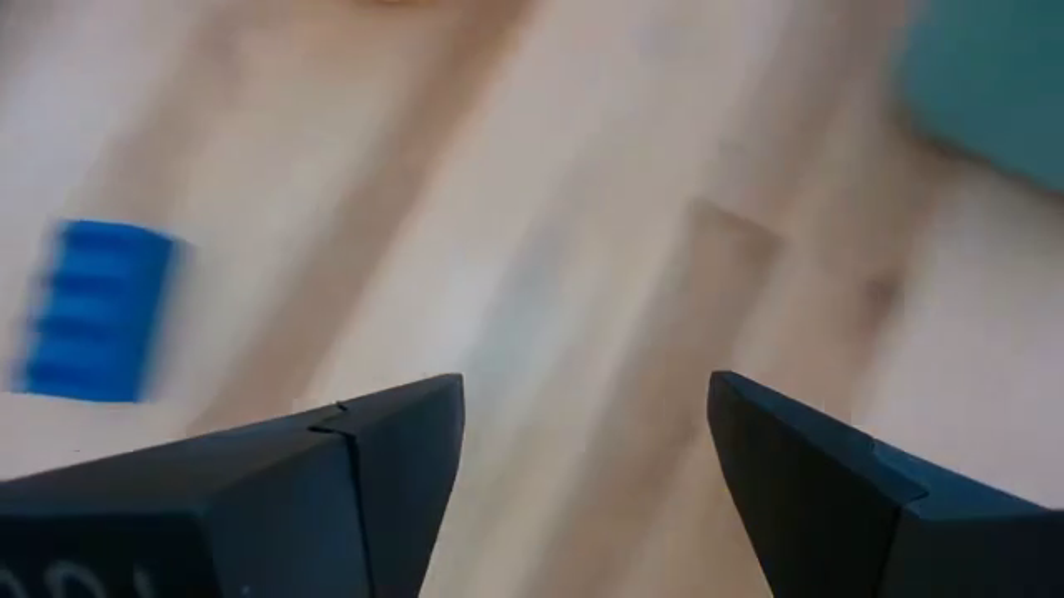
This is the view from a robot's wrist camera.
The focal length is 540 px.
Need the blue block's length. about 6.6 centimetres
how far away is the blue block from the camera in this shot about 19.4 centimetres
